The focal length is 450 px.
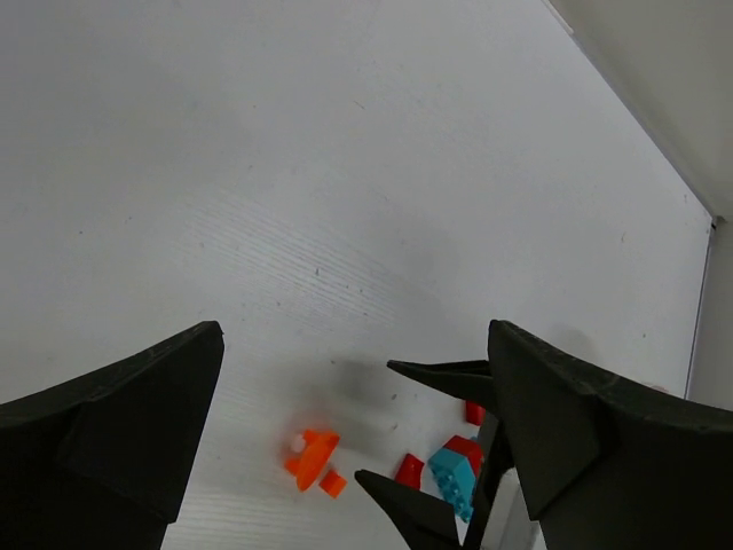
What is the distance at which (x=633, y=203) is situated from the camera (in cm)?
63.6

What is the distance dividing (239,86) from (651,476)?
1.113 feet

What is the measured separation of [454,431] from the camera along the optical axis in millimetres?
433

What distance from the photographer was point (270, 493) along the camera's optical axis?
1.082 feet

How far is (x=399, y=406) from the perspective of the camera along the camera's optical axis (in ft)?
1.302

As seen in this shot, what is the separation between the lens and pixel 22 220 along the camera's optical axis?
9.95 inches

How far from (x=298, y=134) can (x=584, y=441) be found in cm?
31.7

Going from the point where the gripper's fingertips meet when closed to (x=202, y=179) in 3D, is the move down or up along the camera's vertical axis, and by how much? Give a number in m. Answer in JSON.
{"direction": "up", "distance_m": 0.087}

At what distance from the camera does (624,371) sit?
0.610 meters

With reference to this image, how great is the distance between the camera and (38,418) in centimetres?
7.2

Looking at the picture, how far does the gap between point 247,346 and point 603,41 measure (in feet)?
1.965

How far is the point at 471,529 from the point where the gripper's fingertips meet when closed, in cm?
19.4

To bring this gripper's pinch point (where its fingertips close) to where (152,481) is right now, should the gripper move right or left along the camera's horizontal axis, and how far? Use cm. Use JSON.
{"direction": "left", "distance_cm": 4.5}

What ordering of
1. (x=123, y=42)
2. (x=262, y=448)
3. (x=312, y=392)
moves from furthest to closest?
(x=312, y=392), (x=262, y=448), (x=123, y=42)

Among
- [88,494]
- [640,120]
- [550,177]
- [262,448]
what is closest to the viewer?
[88,494]

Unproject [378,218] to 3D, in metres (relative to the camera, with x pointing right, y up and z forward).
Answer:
(0.008, 0.055, 0.389)

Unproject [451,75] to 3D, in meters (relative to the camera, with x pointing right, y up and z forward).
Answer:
(0.081, 0.204, 0.442)

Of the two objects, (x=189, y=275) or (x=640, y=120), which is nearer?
(x=189, y=275)

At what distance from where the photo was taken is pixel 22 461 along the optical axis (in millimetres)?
66

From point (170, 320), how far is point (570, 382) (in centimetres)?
26.7

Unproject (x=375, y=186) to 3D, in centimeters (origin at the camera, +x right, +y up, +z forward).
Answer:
(0.5, 8.2, 38.8)

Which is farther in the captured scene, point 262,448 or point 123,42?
point 262,448

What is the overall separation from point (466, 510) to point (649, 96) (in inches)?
24.35

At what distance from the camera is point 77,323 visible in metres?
0.266

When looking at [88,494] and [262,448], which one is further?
[262,448]

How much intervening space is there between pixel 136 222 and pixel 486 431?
271 millimetres

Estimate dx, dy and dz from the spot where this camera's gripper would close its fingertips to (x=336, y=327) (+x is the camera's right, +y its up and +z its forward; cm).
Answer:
(-2.1, -2.1, 21.4)
